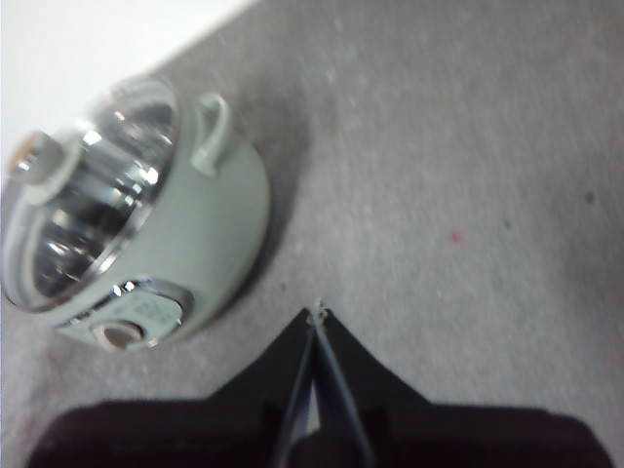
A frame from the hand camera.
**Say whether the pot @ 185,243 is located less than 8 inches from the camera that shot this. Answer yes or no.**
No.

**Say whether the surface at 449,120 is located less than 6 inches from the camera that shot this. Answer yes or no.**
No.

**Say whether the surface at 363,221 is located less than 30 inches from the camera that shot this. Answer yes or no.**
Yes.

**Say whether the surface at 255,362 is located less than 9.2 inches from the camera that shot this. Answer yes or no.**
Yes.

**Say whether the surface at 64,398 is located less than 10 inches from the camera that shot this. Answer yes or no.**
No.

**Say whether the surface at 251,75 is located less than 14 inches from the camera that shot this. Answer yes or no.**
No.

